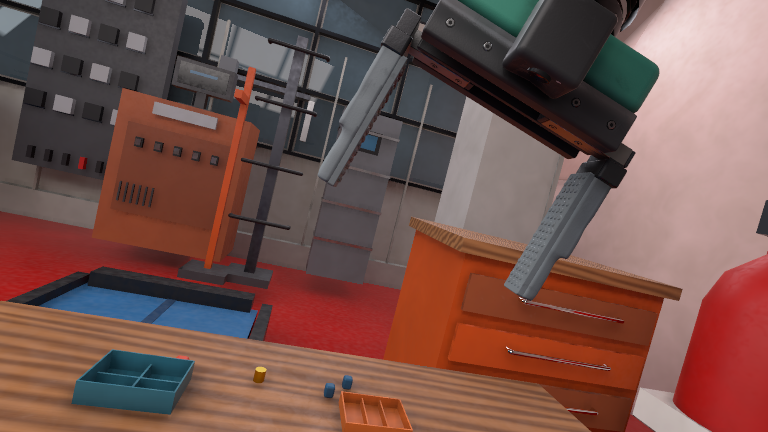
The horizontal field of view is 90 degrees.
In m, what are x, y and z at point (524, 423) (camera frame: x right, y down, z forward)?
(0.381, 0.563, 1.037)

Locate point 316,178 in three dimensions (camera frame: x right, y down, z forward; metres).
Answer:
(-0.989, -0.549, 5.600)

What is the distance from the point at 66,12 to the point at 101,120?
1240 mm

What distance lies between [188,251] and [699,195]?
4.830 meters

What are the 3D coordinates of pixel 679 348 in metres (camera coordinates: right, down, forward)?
(2.393, 1.073, 3.096)

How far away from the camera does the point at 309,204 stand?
221.23 inches

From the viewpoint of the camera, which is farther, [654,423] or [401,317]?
[401,317]

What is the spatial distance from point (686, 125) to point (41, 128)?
22.386 feet

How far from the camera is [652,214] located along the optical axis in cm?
361.3

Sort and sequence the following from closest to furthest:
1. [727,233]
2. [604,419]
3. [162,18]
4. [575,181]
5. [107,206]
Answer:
1. [575,181]
2. [604,419]
3. [727,233]
4. [107,206]
5. [162,18]

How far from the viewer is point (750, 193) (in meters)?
2.857

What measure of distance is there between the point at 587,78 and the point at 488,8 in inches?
2.28

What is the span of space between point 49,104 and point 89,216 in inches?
55.17

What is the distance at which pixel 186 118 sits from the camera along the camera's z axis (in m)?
3.870

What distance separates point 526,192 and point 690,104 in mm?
1919

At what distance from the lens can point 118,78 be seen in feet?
14.943

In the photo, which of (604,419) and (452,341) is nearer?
(452,341)

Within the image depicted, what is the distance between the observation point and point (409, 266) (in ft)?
7.551

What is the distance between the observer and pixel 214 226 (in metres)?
3.623

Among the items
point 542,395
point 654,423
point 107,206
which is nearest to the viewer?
point 542,395

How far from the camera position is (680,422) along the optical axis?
4.710 feet

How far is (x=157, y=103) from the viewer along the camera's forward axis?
3806 millimetres

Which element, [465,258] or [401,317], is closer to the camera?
[465,258]
